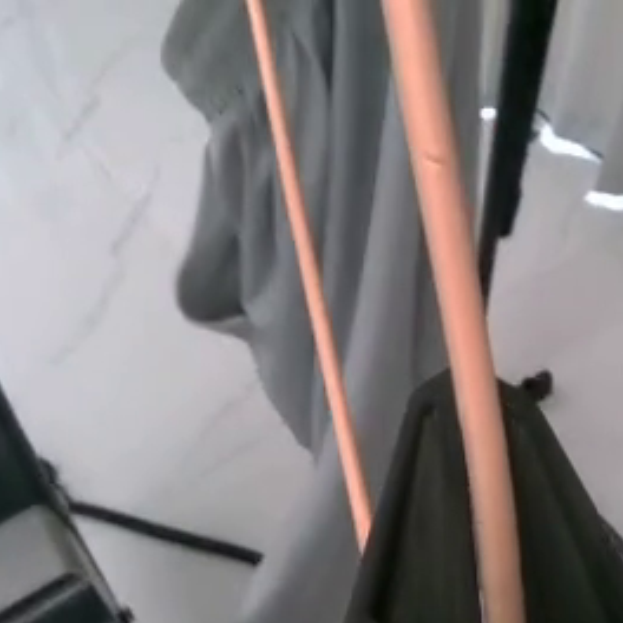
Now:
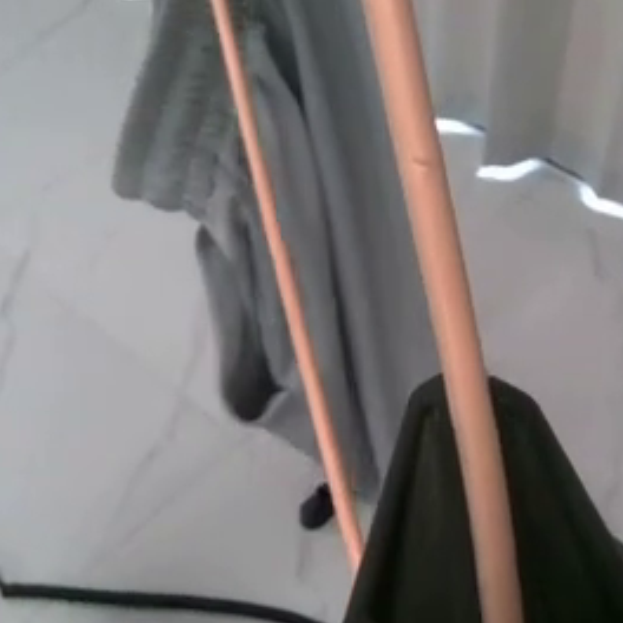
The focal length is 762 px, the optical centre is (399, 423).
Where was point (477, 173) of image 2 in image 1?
[586, 198]
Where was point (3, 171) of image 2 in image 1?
[137, 119]
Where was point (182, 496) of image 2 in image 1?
[248, 452]
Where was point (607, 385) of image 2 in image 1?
out of view
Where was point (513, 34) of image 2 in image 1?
out of view
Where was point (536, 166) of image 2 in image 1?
out of view
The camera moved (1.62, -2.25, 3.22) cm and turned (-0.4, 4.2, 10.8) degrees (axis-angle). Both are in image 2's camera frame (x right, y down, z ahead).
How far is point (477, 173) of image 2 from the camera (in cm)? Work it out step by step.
Match in image 1: (586, 198)
Lens distortion: small
Without the rotation = (586, 198) rotated by (0.4, -4.2, -10.8) degrees = (483, 170)
Shift in x = 483 - 477 = 6 px, too small to triangulate
Estimated depth: about 164.8 cm
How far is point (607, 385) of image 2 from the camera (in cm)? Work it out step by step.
Match in image 1: out of view, so can't triangulate
Estimated depth: about 134.2 cm
